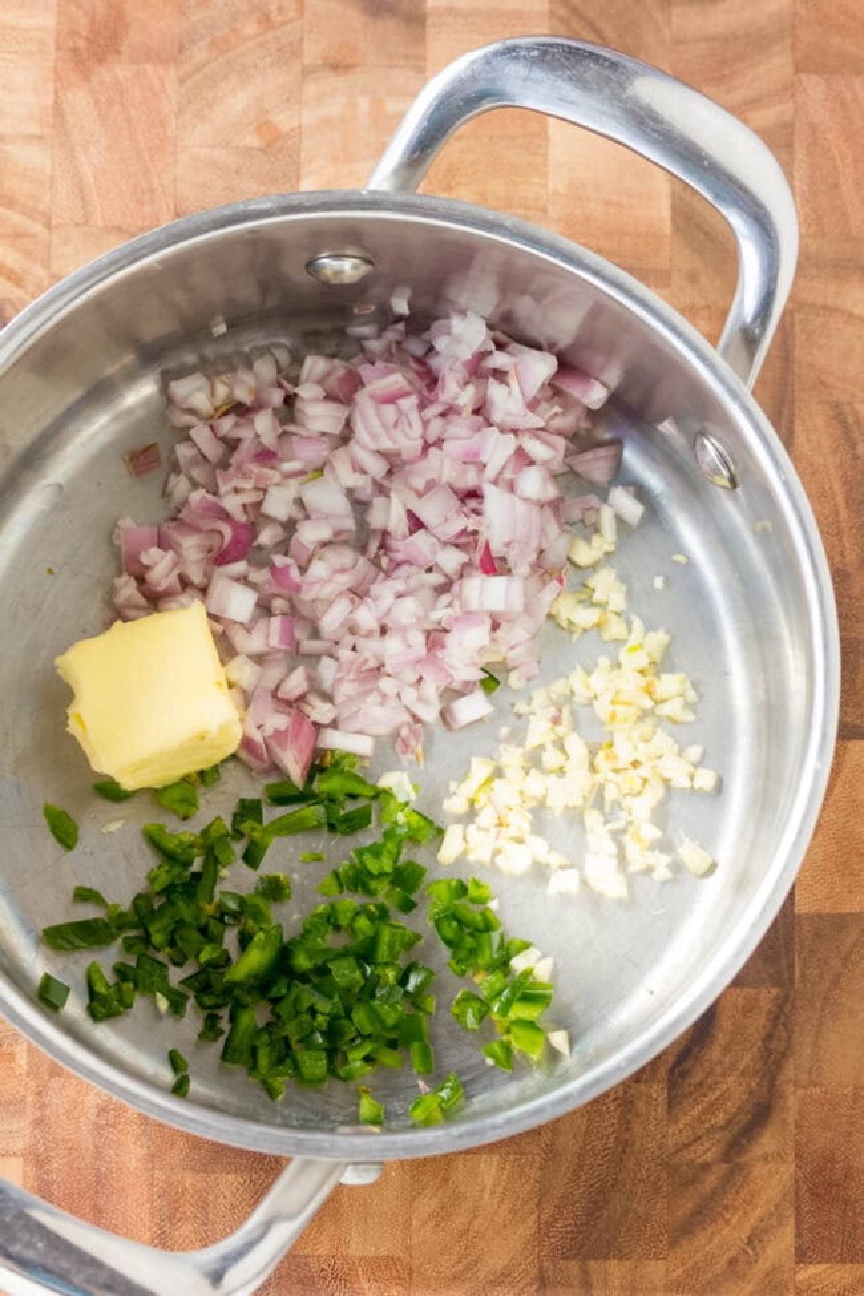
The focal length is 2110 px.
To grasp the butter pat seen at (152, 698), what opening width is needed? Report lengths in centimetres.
~4 cm
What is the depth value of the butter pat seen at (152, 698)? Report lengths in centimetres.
~51 cm
